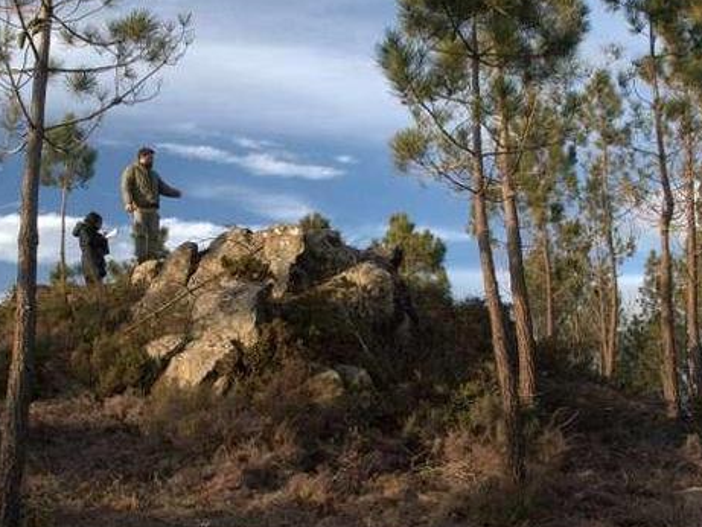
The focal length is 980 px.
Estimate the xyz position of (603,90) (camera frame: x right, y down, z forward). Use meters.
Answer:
(4.55, -3.11, 17.69)

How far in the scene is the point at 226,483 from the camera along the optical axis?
36.3 feet

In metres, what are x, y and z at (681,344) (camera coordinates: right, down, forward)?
(15.74, 3.88, 46.44)

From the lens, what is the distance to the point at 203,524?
32.0ft

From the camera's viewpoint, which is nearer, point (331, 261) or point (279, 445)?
point (279, 445)

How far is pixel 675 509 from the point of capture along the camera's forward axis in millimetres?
11057

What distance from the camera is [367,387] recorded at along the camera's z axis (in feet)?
44.4

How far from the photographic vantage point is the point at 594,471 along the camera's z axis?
40.6 ft

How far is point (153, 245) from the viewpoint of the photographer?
17.8 meters

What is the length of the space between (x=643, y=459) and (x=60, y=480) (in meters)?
7.51

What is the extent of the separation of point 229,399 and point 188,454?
1.12m

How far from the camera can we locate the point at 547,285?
25.7 meters

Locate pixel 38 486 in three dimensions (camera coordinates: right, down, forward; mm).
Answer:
(-3368, 2410, 10625)

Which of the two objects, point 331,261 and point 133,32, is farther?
point 331,261

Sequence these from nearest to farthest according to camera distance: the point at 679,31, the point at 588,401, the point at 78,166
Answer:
the point at 588,401 < the point at 679,31 < the point at 78,166

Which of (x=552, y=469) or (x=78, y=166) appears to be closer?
(x=552, y=469)

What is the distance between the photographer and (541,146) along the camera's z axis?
13.2 metres

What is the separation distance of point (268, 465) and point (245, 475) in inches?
14.4

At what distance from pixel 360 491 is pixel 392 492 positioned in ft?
1.28

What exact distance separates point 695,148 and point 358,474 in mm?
12736

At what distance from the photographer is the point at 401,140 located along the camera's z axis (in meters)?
12.9

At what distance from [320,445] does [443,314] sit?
5.35 m

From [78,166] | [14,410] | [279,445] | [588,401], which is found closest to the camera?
[14,410]
